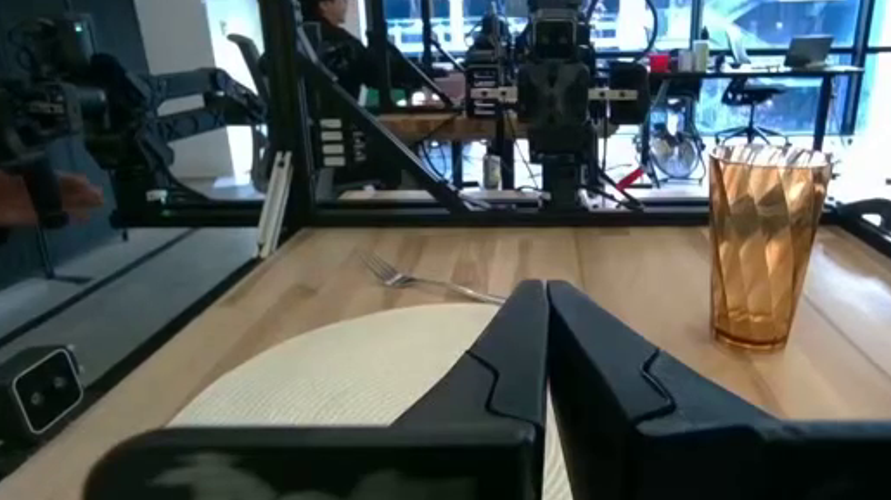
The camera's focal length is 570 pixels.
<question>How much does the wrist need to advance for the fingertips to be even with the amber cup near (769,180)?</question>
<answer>about 11.8 in</answer>
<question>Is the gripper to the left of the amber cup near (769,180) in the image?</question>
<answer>yes</answer>
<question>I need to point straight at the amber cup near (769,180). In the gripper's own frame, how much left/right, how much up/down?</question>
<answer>7.3 in right / 2.6 in down</answer>
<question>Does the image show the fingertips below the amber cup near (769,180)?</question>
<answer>yes</answer>
